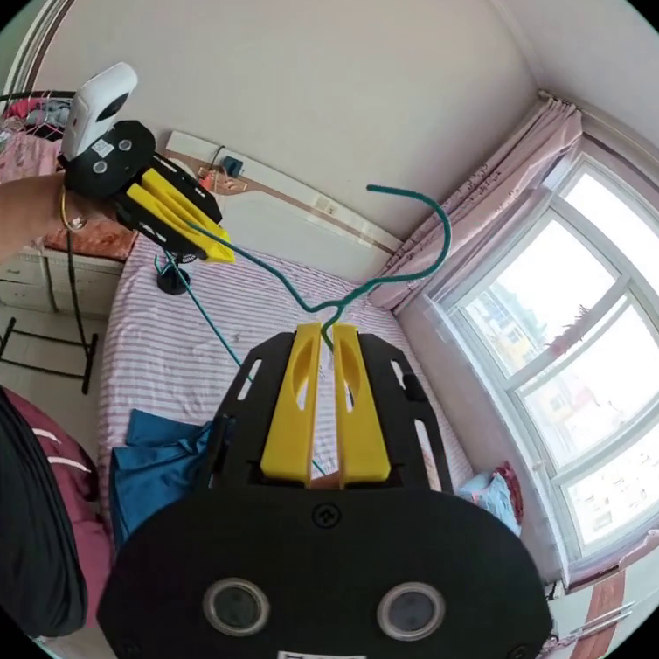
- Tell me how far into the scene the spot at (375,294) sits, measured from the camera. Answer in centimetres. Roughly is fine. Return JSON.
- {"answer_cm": 229}
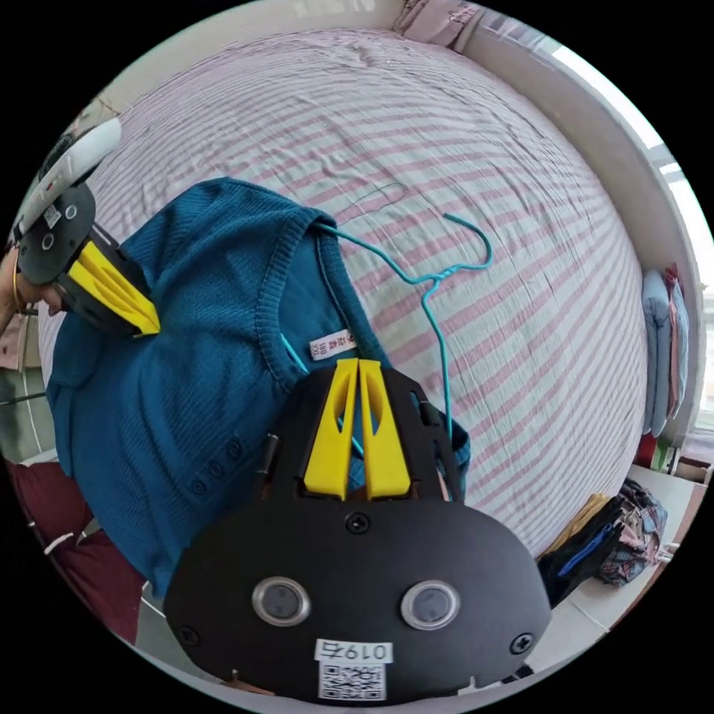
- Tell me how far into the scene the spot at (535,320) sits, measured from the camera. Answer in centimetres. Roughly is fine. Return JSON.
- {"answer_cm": 20}
